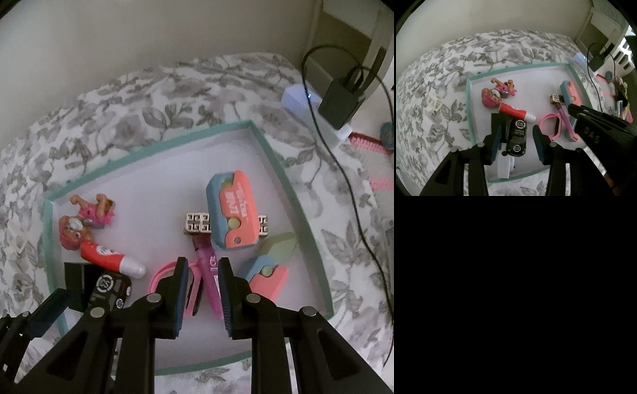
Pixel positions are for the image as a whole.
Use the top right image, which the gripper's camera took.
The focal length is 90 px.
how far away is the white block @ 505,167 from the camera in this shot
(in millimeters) Looks like 120 mm.
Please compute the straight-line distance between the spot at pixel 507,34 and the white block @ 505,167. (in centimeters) Roughly 43.0 cm.
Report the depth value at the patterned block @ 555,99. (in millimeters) It's roughly 199 mm from the lens.
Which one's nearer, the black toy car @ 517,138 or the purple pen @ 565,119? The closer one is the black toy car.
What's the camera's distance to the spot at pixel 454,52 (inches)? 10.4 in from the camera.
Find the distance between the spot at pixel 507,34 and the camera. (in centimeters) 30.8 cm.
